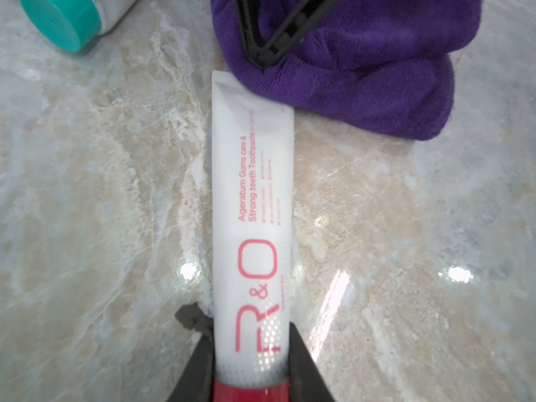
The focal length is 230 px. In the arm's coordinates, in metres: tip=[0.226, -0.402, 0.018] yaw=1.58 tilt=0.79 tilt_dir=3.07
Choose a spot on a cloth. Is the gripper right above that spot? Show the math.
Cloth: pixel (369, 69)
Going straight down, the gripper lands at: (252, 329)
Offset right in the picture ≈ 0.066 m
Offset up in the picture ≈ 0.124 m
Picture right, in the arm's axes = (cos(yaw), sin(yaw)) = (cos(1.58), sin(1.58)) = (-0.009, 1.000)
Picture up, in the arm's axes = (-sin(yaw), cos(yaw)) = (-1.000, -0.009)
Move = offset right × picture right + offset up × picture up = 0.066 × (-0.009, 1.000) + 0.124 × (-1.000, -0.009) = (-0.125, 0.065) m
Goal = tip + move = (0.226, -0.402) + (-0.125, 0.065) = (0.101, -0.337) m
Distance to move = √((-0.125)² + 0.065²) = 0.141 m
Lined up (within 0.02 m)? 0.141 ≥ 0.02, so no
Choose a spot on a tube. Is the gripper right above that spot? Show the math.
Tube: pixel (253, 208)
Going straight down, the gripper lands at: (252, 329)
Offset right in the picture ≈ -0.001 m
Offset up in the picture ≈ 0.045 m
Picture right, in the arm's axes = (cos(yaw), sin(yaw)) = (cos(1.58), sin(1.58)) = (-0.009, 1.000)
Picture up, in the arm's axes = (-sin(yaw), cos(yaw)) = (-1.000, -0.009)
Move = offset right × picture right + offset up × picture up = -0.001 × (-0.009, 1.000) + 0.045 × (-1.000, -0.009) = (-0.045, -0.001) m
Goal = tip + move = (0.226, -0.402) + (-0.045, -0.001) = (0.181, -0.403) m
Distance to move = √((-0.045)² + (-0.001)²) = 0.045 m
Lined up (within 0.02 m)? 0.045 ≥ 0.02, so no
